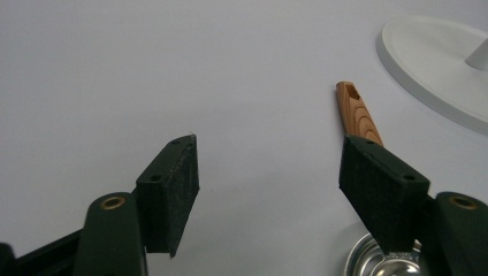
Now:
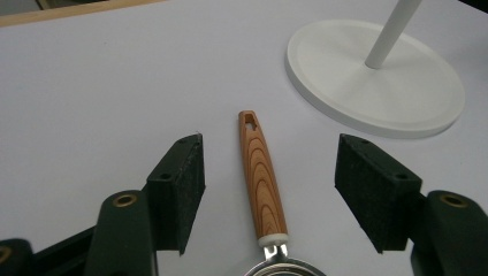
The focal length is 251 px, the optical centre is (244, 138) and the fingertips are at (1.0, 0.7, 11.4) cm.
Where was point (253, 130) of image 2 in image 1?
[357, 100]
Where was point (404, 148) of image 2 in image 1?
out of view
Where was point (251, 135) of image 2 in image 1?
[355, 103]
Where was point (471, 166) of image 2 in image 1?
out of view
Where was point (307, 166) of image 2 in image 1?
[409, 147]
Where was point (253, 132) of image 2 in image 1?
[357, 102]
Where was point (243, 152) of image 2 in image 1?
[345, 119]
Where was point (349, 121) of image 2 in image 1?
[451, 112]
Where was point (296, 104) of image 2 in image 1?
[391, 87]
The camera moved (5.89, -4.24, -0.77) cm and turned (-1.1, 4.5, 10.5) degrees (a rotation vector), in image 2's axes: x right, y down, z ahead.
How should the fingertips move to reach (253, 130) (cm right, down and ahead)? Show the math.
Same point in image 1: (357, 100)
Lens distortion: small
Without the rotation = (357, 100) rotated by (1.1, -4.5, -10.5) degrees = (326, 79)
Disparity in x = 326 - 253 = 73 px
Pixels from centre = 326 - 244 = 82 px
Depth = (focal length · move right - pixels from centre · move ahead) / disparity = (251 · 5.89 - 82 · (-0.77)) / 73 = (1478.39 - (-63.14)) / 73 = 1541.53 / 73 = 21.1 cm
Right of the camera = (x - centre x) · depth / focal length = (253 - 244) · 21.1 / 251 = 0.8 cm
Down from the camera = (y - centre y) · depth / focal length = (130 - 138) · 21.1 / 251 = -0.7 cm
Offset = (right, down, depth) - fingertips = (0.8, -0.7, 21.1) - (1.0, 0.7, 11.4) = (-0.2, -1.4, 9.7) cm
Between the fingers? no
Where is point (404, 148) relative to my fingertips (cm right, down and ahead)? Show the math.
Same point in image 1: out of view, so can't triangulate
Estimated depth ≈ 23.3 cm
Right of the camera ≈ 15.1 cm
Down from the camera ≈ 1.0 cm
Offset = (right, down, depth) - fingertips = (15.1, 1.0, 23.3) - (1.0, 0.7, 11.4) = (14.1, 0.3, 11.9) cm
Between the fingers? no
